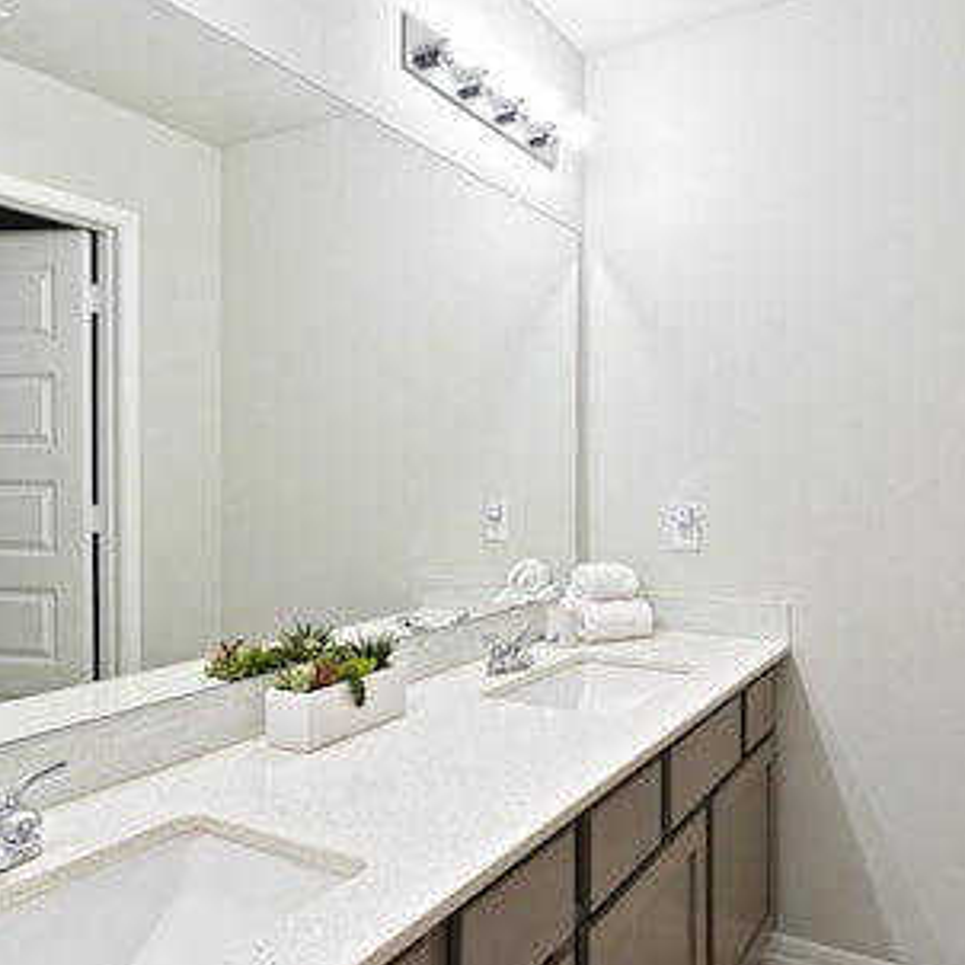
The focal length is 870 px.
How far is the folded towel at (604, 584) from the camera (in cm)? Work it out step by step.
Edges: (568, 582), (641, 582)
Physical size ≈ 19.3 cm
Size in pixels = 641 - 568 = 73 px
Distance from the camera = focal length * physical size / size in pixels = 870 * 19.3 / 73 = 230.0 cm
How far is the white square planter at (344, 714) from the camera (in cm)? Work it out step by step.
Edges: (264, 723), (407, 700)
Physical size ≈ 23.6 cm
Size in pixels = sqrt((407 - 264)^2 + (723 - 700)^2) = 145 px
Distance from the camera = focal length * physical size / size in pixels = 870 * 23.6 / 145 = 141.6 cm
